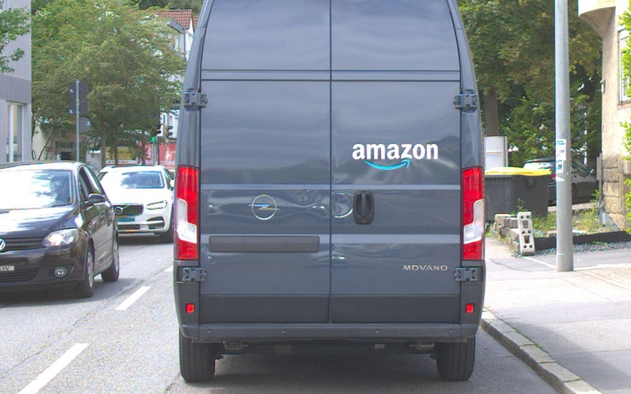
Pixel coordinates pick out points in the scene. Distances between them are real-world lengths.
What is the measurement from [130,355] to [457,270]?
3.88 m

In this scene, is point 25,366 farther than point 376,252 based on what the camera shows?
Yes

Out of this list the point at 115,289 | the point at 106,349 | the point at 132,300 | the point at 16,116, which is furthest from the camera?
the point at 16,116

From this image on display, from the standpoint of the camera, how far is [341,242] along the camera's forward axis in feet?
34.3

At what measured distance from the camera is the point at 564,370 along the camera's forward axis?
11.8 m

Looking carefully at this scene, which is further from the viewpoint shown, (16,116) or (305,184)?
(16,116)

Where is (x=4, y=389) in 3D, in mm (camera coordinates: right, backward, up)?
(-2151, -11592, -1322)

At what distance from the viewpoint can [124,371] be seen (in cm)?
1241

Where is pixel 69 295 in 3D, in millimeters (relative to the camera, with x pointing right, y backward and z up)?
(-2898, -19708, -1151)

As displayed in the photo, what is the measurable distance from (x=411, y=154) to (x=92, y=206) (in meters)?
9.30

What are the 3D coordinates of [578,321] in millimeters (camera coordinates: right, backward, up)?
(2353, -14937, -1103)

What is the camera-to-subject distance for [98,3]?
69.5 meters

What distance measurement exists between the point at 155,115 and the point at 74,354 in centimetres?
5283

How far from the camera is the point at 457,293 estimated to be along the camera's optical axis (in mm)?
10472

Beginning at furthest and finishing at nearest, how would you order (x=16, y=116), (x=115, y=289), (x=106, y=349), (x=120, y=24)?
(x=120, y=24) → (x=16, y=116) → (x=115, y=289) → (x=106, y=349)

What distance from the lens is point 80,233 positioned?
18.6 meters

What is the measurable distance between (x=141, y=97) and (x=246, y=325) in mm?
54680

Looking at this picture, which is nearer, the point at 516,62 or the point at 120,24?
the point at 516,62

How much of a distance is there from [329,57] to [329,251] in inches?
47.6

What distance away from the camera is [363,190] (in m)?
10.5

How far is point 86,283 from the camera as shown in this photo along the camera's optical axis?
18431mm

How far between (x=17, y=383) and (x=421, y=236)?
3.25 m

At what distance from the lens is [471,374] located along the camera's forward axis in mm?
11141
